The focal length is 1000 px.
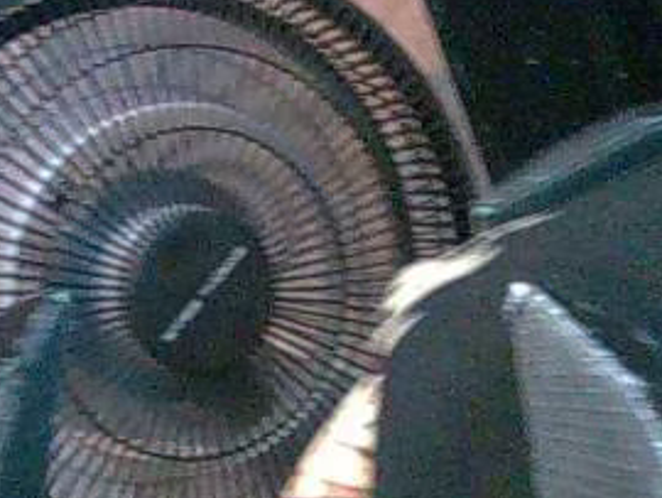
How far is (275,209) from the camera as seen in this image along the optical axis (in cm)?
50.4

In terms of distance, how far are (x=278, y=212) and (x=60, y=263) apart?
0.114m

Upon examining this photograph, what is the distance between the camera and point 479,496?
11.1 centimetres

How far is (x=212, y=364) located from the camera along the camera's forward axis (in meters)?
0.482

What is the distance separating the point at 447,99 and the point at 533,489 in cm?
46.9

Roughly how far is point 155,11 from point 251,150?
0.084 m

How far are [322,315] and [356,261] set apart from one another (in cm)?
3.5

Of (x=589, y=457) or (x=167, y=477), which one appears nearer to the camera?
(x=589, y=457)

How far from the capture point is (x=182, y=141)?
0.482 m

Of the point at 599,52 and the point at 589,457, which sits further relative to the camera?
the point at 599,52

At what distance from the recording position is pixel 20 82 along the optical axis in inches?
17.33

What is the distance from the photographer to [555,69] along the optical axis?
51.1cm

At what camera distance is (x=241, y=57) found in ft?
1.620

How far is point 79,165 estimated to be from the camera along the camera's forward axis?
45.6 centimetres

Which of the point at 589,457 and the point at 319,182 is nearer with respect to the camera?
the point at 589,457

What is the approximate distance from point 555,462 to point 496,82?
1.457ft

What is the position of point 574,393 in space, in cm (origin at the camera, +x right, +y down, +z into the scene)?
(2.3, 1.4, 10.1)

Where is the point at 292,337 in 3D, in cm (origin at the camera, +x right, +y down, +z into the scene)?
(-2.0, 4.4, 50.8)

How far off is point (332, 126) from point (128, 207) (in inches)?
4.67

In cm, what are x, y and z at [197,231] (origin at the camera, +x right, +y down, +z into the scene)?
(-6.5, -0.9, 48.0)

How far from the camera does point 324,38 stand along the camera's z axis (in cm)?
50.8
